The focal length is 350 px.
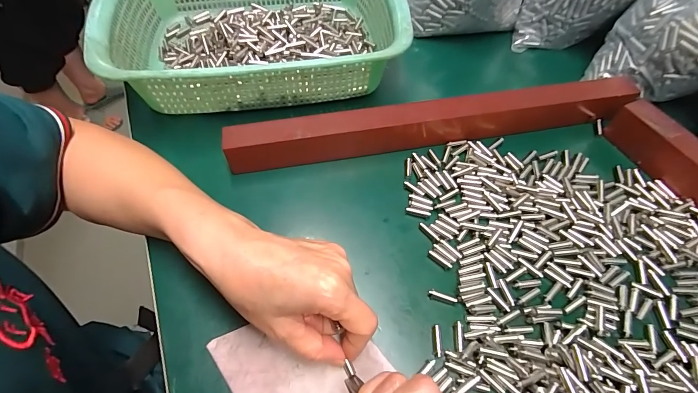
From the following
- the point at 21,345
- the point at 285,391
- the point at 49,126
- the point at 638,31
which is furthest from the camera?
the point at 638,31

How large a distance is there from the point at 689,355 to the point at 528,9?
39.0 centimetres

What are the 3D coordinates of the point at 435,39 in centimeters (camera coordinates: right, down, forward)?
(11.2, -20.3, 44.8)

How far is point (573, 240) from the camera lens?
0.286 m

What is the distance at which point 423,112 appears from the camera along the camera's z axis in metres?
0.318

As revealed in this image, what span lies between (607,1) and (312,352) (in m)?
0.456

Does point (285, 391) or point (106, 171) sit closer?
point (285, 391)

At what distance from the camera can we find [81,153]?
0.888ft

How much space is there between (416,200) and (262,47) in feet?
0.737

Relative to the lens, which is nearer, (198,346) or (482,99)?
(198,346)

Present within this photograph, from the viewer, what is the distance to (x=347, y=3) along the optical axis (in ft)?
1.507

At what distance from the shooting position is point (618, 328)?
247 millimetres

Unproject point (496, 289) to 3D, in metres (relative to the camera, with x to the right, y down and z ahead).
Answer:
(0.113, 0.071, 0.264)

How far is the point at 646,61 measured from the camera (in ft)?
1.119

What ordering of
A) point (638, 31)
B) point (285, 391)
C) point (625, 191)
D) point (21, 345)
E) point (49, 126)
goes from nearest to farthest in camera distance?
1. point (21, 345)
2. point (285, 391)
3. point (49, 126)
4. point (625, 191)
5. point (638, 31)

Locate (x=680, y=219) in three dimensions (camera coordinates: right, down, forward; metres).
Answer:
(0.280, 0.019, 0.291)

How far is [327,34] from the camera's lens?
1.308 feet

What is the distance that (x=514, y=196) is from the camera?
306 millimetres

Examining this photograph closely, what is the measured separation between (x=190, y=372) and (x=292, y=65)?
0.249 m

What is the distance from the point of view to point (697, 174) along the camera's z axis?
0.973 ft

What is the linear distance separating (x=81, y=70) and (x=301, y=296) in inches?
51.01

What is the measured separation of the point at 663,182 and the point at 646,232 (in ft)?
0.220

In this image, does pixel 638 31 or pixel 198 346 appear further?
pixel 638 31
